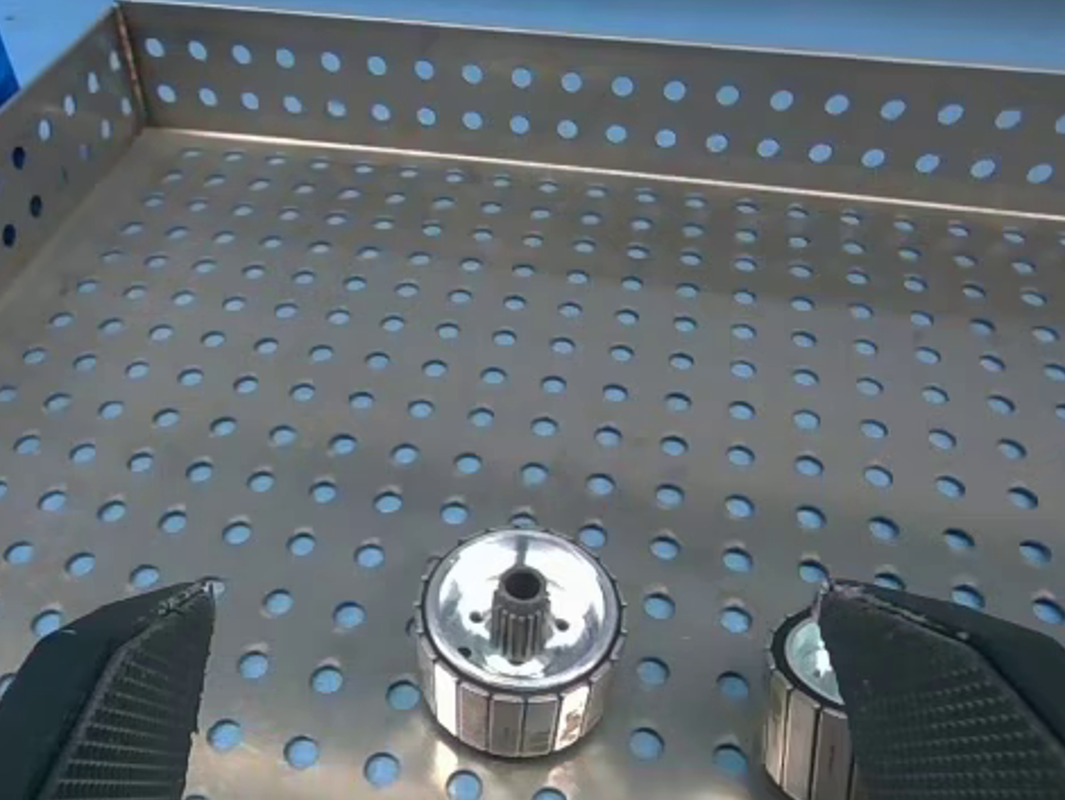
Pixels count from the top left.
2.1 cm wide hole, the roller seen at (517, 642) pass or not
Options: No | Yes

No

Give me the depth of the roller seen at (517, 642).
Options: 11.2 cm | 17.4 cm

17.4 cm

